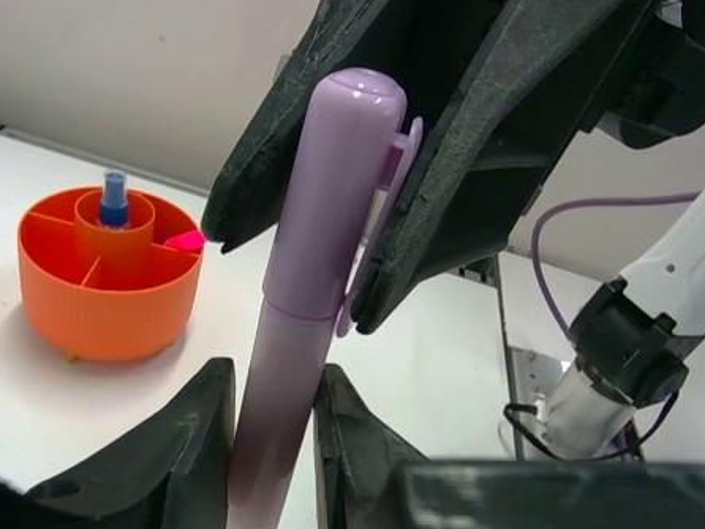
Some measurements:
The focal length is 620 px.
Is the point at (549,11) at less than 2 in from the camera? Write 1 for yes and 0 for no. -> 0
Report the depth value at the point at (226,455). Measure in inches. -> 5.2 in
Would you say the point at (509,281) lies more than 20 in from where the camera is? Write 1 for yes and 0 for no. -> 1
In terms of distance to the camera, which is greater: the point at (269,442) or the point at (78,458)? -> the point at (78,458)
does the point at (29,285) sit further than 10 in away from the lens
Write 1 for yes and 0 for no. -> 1
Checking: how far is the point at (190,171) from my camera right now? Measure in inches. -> 33.6 in
